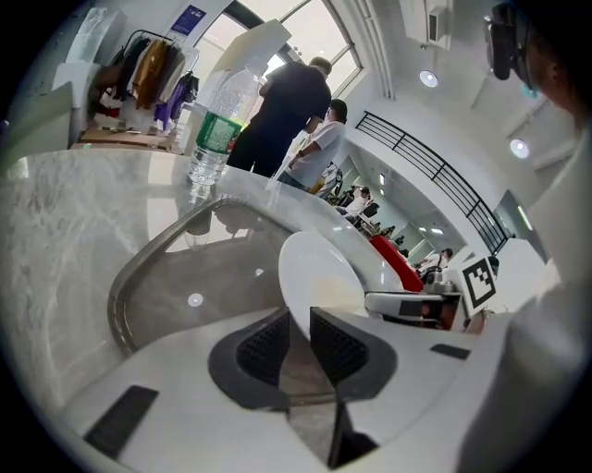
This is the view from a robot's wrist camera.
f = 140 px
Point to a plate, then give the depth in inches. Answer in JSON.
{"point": [318, 283], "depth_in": 6}

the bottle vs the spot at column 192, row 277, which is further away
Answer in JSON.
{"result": "bottle"}

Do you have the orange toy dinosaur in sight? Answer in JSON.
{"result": false}

